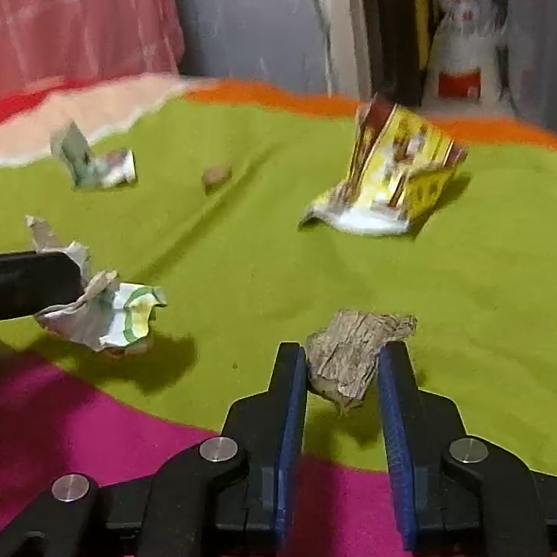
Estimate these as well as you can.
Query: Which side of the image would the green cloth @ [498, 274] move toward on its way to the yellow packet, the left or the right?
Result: left
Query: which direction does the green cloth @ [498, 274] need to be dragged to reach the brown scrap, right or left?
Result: left
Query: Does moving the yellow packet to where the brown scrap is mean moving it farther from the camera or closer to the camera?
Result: closer
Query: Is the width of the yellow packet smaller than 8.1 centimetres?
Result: yes
